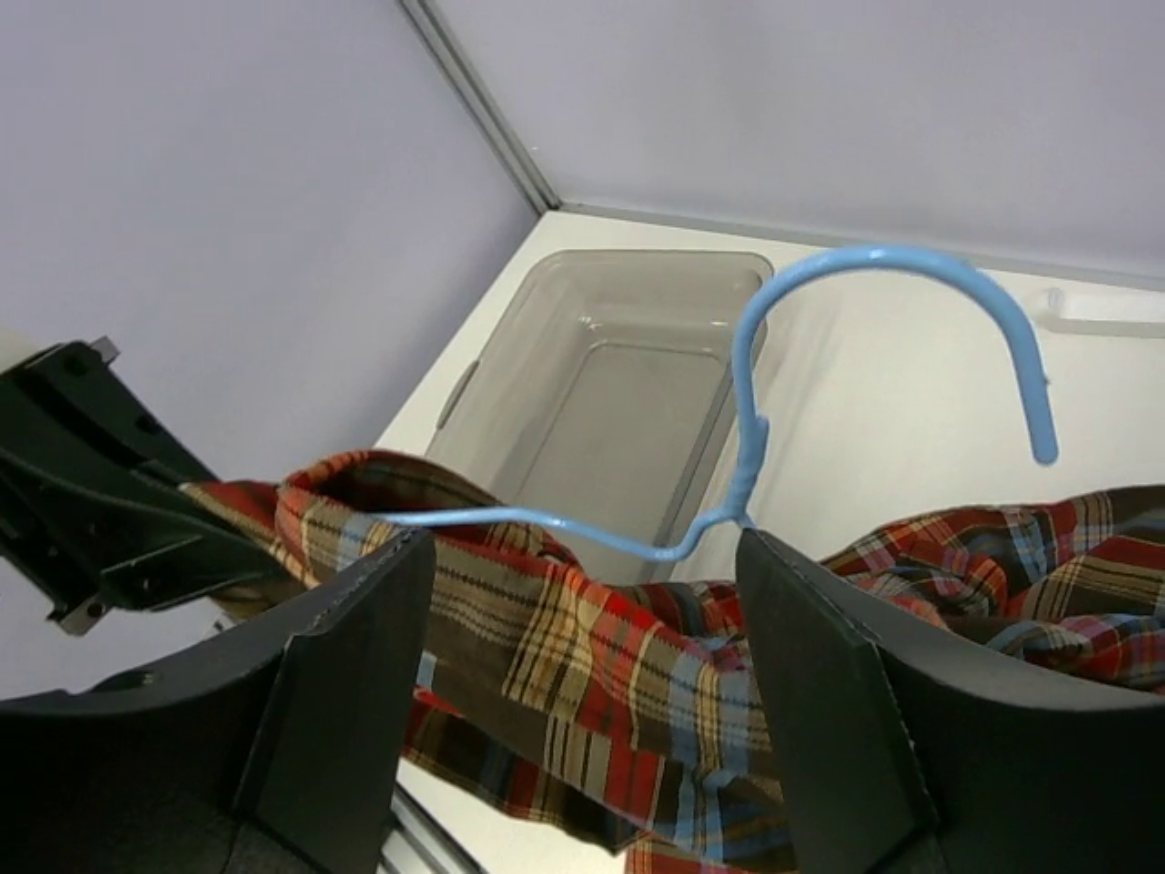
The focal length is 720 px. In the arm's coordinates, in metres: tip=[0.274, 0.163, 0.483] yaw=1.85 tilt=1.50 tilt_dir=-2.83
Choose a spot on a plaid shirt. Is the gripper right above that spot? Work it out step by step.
Plaid shirt: pixel (588, 705)
Going straight down, the gripper lands at: (686, 642)
Gap right in the image ≈ -0.035 m
Gap up in the image ≈ -0.012 m
Image right, in the arm's axes = (cos(yaw), sin(yaw)) = (cos(1.85), sin(1.85)) = (-0.276, 0.961)
Image up, in the arm's axes = (-sin(yaw), cos(yaw)) = (-0.961, -0.276)
Move = gap right * image right + gap up * image up = -0.035 * (-0.276, 0.961) + (-0.012) * (-0.961, -0.276) = (0.021, -0.030) m
New position = tip + move = (0.274, 0.163) + (0.021, -0.030) = (0.295, 0.133) m
Length of the move = sqrt(0.021^2 + (-0.030)^2) = 0.037 m
Lined up (within 0.02 m)? 0.037 >= 0.02, so no
